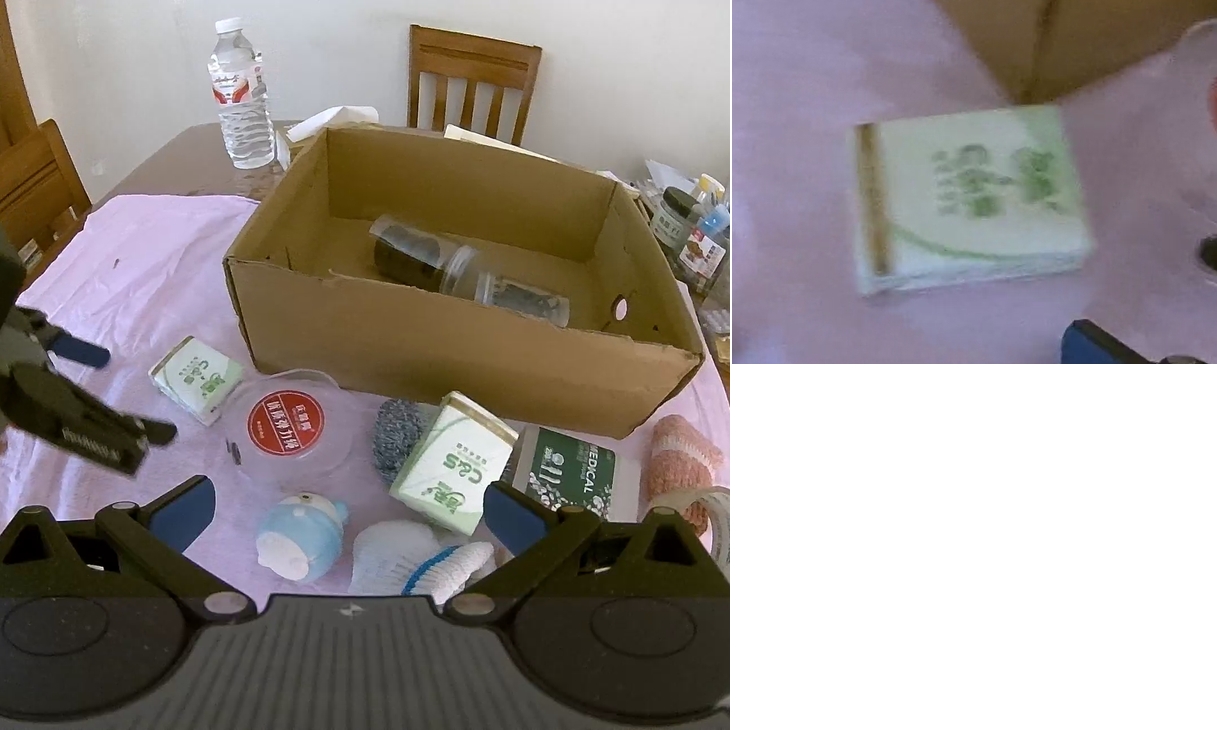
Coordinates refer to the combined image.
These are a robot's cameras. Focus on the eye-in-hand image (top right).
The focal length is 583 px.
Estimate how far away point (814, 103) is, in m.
0.191
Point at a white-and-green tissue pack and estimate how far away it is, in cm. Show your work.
Pixel: (963, 202)
Edges: (855, 211), (1081, 184)
Size in pixels = sqrt((1081 - 855)^2 + (211 - 184)^2) = 228 px
True size ≈ 6.2 cm
Depth = focal length * true size / size in pixels = 583 * 6.2 / 228 = 15.9 cm
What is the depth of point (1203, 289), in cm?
15.9
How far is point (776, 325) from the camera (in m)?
0.157
